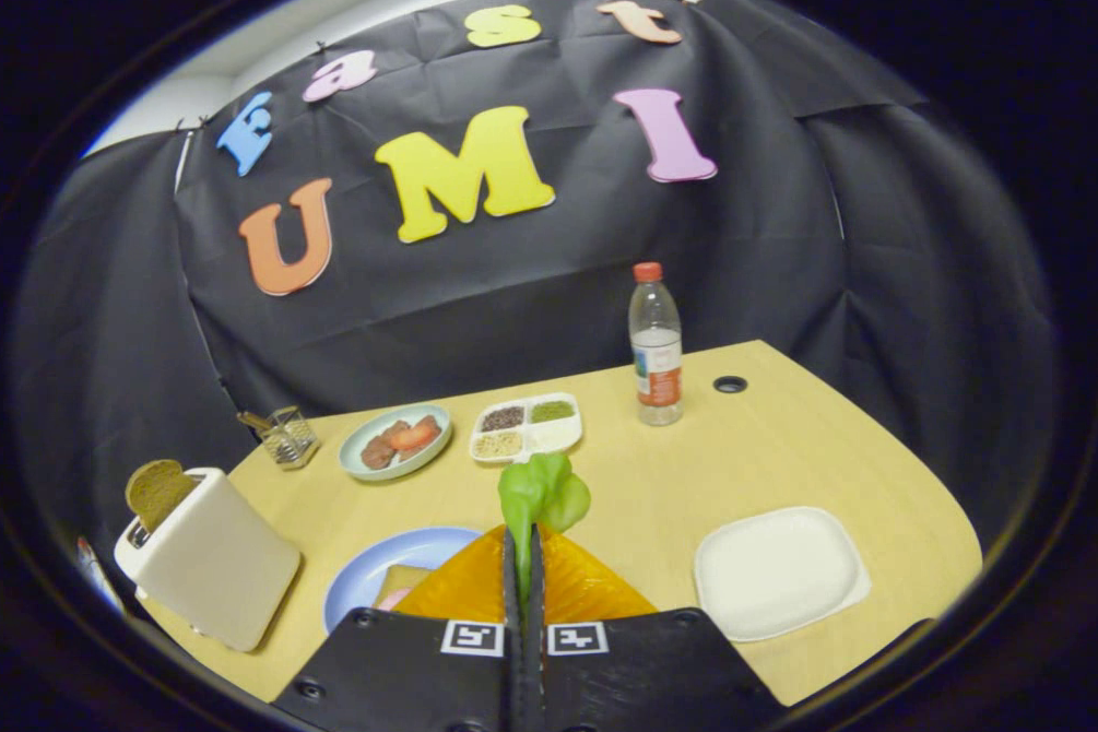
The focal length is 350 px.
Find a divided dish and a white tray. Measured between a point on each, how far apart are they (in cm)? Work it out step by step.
Divided dish: at (528, 426), depth ≈ 51.0 cm
White tray: at (777, 571), depth ≈ 18.4 cm
Difference across the image ≈ 22.5 cm
Depth difference = 51.0 - 18.4 = 32.6 cm
Straight-line distance = √(difference across the image² + depth difference²) = √(22.5² + 32.6²) = 39.6 cm
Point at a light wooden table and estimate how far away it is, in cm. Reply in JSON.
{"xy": [703, 477], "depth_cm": 33.5}
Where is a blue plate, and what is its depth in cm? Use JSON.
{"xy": [375, 571], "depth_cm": 27.0}
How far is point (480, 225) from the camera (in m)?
0.69
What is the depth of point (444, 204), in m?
0.67
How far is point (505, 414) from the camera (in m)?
0.56
